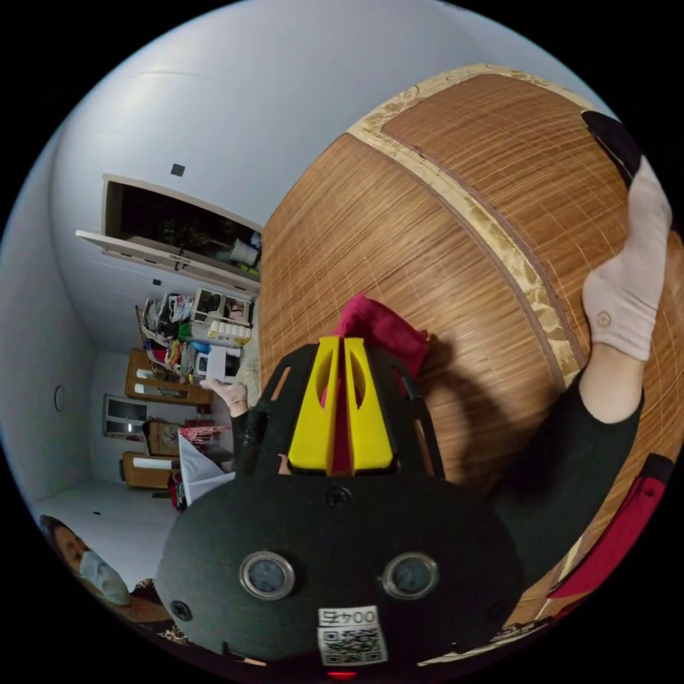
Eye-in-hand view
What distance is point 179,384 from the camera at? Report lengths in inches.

162.1 in.

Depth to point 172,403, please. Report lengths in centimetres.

Estimated at 415.2 cm.

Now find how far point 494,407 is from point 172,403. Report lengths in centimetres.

About 633.4 cm, straight-line.

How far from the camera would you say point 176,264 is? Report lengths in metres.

Approximately 1.518 m.

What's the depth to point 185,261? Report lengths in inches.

Its depth is about 60.8 in.

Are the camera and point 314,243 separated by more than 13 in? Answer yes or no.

Yes

